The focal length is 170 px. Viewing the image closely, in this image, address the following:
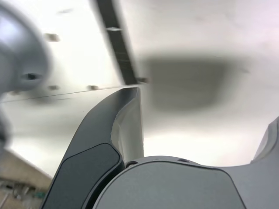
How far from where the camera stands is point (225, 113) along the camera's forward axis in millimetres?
234

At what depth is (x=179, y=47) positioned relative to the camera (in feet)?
0.547

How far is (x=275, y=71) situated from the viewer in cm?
18.1

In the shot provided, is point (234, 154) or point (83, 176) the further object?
point (234, 154)

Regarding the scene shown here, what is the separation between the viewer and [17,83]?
0.176 metres

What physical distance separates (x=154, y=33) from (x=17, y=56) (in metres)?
0.131

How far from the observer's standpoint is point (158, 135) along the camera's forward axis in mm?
280

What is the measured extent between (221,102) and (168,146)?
5.02 inches

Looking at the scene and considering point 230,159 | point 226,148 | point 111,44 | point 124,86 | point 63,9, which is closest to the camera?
point 63,9

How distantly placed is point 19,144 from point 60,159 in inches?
3.35

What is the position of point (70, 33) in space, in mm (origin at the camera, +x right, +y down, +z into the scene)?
(-64, -68, 161)

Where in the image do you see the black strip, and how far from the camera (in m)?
(118, 41), 0.165 m

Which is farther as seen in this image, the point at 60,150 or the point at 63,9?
the point at 60,150

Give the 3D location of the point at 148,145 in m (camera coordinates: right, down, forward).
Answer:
(0.019, 0.072, 0.304)

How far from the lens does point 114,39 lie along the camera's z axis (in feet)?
0.538

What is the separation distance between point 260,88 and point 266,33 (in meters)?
0.070

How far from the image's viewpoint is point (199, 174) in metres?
0.054

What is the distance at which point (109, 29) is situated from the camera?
0.157 m
